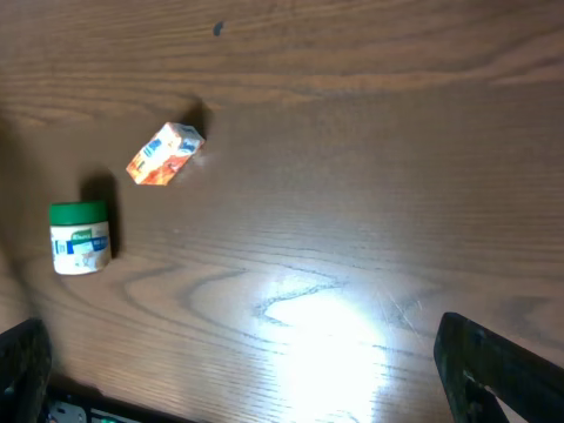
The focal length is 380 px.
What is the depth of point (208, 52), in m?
0.415
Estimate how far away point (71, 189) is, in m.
0.513
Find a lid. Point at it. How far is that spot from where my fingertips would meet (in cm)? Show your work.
Where the fingertips would meet: pixel (235, 349), depth: about 9.5 cm
Lid: pixel (68, 213), depth: about 44.3 cm
Ahead = object depth - fingertip depth = 44.3 - 9.5 = 34.8 cm
Right of the fingertips: about -19.5 cm
Down from the fingertips: about -3.1 cm
Distance = sqrt(ahead^2 + right^2 + down^2) = sqrt(34.8^2 + (-19.5)^2 + (-3.1)^2) = 40.0 cm
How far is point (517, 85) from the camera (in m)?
0.312
